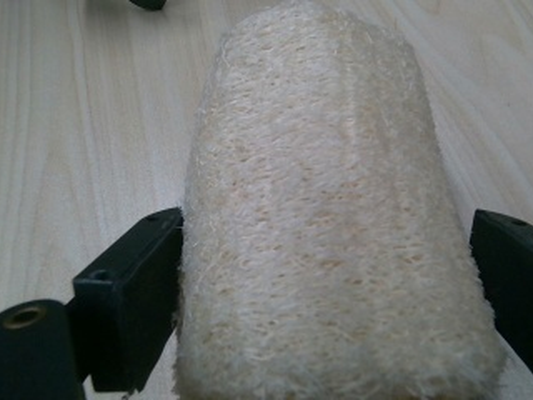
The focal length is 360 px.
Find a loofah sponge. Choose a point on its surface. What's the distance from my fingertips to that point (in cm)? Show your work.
Where the fingertips would meet: pixel (321, 221), depth ~ 11.2 cm
Loofah sponge: pixel (335, 307), depth ~ 5.2 cm
Forward = object depth - fingertip depth = 5.2 - 11.2 = -6.0 cm
Right of the fingertips ~ -0.3 cm
Down from the fingertips ~ 0.9 cm
Distance = sqrt(forward**2 + right**2 + down**2) = sqrt((-6.0)**2 + (-0.3)**2 + 0.9**2) = 6.1 cm
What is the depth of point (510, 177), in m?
0.123
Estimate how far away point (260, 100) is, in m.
0.070
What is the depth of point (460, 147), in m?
0.129
